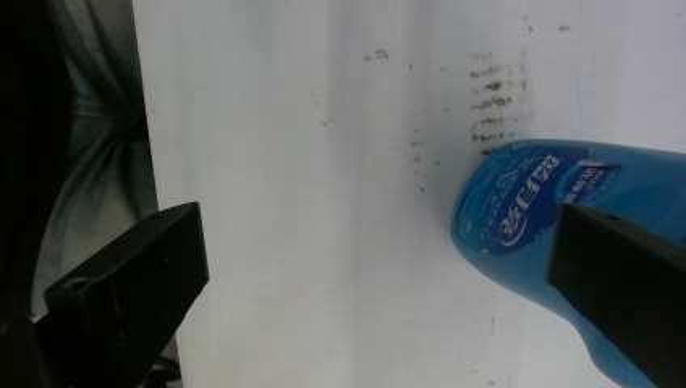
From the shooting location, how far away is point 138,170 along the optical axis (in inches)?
14.88

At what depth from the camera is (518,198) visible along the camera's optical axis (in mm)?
183

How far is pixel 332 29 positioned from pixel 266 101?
0.07 meters

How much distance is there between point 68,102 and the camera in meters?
0.34

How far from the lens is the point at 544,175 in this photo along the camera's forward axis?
0.17 metres

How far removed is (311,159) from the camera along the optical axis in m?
0.25

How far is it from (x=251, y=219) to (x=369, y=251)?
0.09 metres

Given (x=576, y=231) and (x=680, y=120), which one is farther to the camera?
(x=680, y=120)

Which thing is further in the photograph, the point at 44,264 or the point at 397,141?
the point at 44,264

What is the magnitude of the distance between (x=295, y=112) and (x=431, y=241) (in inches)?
5.27

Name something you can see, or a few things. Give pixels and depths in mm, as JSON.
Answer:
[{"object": "white sheet", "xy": [324, 162], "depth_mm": 247}, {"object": "glossy plastic blue bottle", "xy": [526, 202], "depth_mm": 175}]

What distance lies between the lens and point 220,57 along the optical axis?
237 mm

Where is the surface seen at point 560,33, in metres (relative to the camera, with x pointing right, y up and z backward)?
(0.150, 0.110, -0.239)

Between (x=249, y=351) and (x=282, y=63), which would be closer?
(x=282, y=63)

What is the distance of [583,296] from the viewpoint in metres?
0.08

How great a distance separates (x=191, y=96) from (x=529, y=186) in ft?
0.71

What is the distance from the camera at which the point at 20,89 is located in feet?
1.01

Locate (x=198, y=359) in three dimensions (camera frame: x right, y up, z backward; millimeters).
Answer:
(-108, -125, -262)
